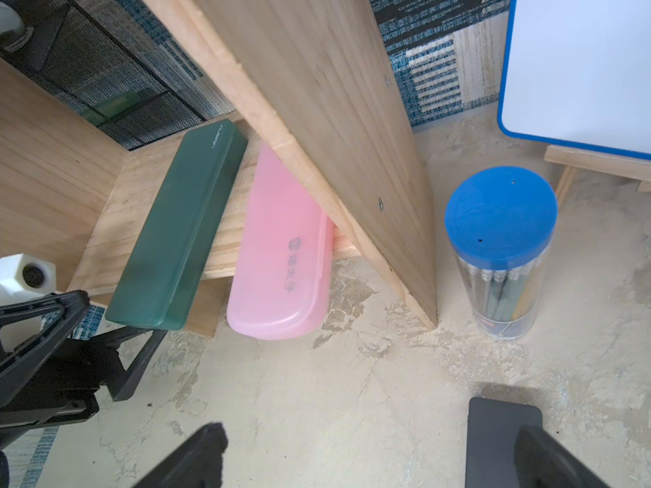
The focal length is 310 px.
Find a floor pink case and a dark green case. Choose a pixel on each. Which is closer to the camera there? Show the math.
Floor pink case: at (278, 300), depth ≈ 20.5 cm
Dark green case: at (156, 288), depth ≈ 25.8 cm
Compare the depths: 20.5 < 25.8
Closer to the camera: floor pink case
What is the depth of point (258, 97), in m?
0.117
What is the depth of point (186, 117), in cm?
57.7
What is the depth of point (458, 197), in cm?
21.4
